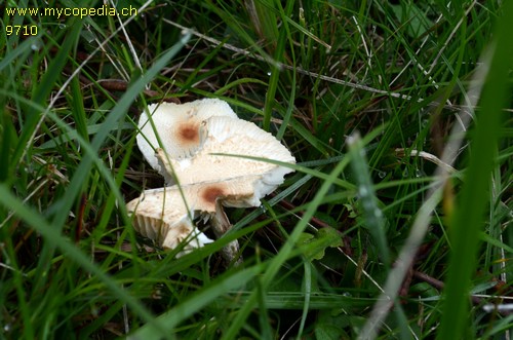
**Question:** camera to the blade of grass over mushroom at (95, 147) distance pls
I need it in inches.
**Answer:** approx. 8.8 inches

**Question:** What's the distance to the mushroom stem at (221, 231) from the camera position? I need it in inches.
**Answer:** approx. 10.6 inches

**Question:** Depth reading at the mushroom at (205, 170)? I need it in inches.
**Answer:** approx. 10.4 inches

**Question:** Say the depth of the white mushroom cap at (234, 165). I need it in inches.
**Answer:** approx. 10.4 inches

